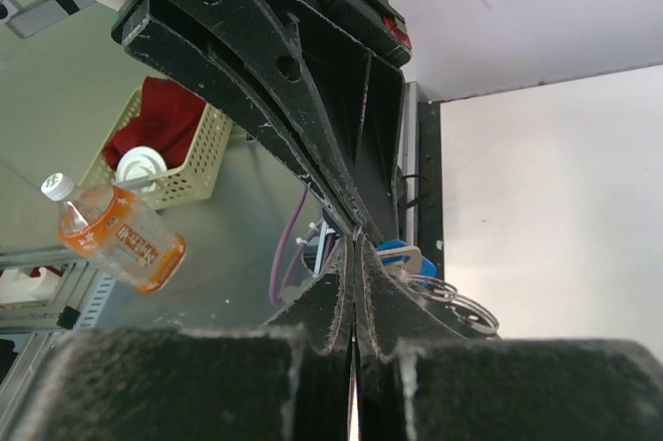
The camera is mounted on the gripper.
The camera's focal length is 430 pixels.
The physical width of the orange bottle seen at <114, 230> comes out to 97 mm.
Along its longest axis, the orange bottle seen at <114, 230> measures 196 mm.
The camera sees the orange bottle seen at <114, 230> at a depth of 531 mm.
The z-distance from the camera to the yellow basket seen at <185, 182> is 672 mm.
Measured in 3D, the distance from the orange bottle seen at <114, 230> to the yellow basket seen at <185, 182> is 158 mm.
